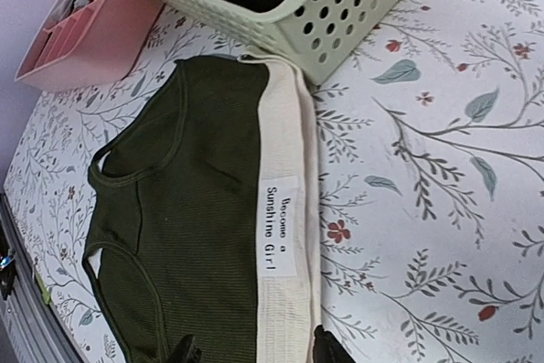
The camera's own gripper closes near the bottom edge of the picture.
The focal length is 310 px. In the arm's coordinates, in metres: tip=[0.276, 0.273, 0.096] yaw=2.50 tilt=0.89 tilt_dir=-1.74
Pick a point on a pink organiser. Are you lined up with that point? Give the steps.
Pink organiser: at (91, 48)
Spot straight below the gripper: (332, 317)
Error right in the picture ~ -0.215 m
Error up in the picture ~ 0.264 m
Picture right, in the arm's axes = (cos(yaw), sin(yaw)) = (cos(2.50), sin(2.50)) = (-0.801, 0.598)
Picture up, in the arm's axes = (-sin(yaw), cos(yaw)) = (-0.598, -0.801)
Move = error right * picture right + error up * picture up = -0.215 * (-0.801, 0.598) + 0.264 * (-0.598, -0.801) = (0.014, -0.340) m
New position = tip + move = (0.276, 0.273) + (0.014, -0.340) = (0.290, -0.067) m
Length of the move = sqrt(0.014**2 + (-0.340)**2) = 0.340 m
Lined up (within 0.02 m)? 0.340 >= 0.02, so no
